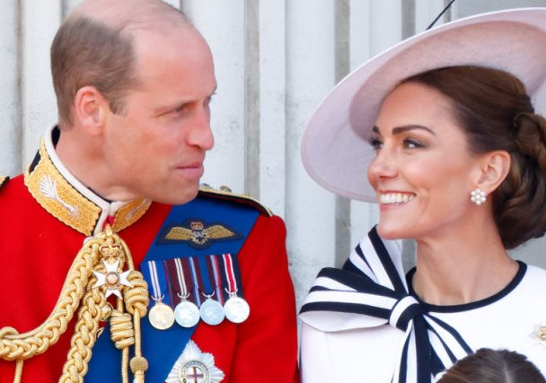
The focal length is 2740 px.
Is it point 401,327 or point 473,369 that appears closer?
point 473,369

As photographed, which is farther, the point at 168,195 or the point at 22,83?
the point at 22,83

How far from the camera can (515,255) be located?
8854 millimetres

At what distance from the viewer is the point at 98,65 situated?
5.57 metres

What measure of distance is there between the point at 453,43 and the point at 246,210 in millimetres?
600

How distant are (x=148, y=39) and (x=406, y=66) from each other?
2.30 ft

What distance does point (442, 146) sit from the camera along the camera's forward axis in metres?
5.83

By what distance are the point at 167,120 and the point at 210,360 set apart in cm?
51

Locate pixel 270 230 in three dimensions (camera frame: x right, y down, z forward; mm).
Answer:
(-5, 85, 6027)

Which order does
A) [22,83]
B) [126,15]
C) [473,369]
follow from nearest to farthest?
1. [473,369]
2. [126,15]
3. [22,83]

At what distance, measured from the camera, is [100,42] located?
18.3 feet

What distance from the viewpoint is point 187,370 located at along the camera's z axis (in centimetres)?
557

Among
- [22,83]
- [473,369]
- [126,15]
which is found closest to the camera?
[473,369]

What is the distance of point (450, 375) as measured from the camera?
480cm

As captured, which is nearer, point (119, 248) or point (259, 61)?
point (119, 248)

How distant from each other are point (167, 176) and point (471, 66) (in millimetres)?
862

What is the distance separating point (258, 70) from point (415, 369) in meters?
2.13

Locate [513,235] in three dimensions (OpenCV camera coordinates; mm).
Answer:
(539, 99, 6142)

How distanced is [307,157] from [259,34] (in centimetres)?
124

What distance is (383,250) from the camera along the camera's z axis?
617cm

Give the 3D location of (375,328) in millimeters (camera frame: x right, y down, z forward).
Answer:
(223, 299, 5946)

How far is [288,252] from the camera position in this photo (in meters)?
7.72

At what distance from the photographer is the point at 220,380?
18.5 feet
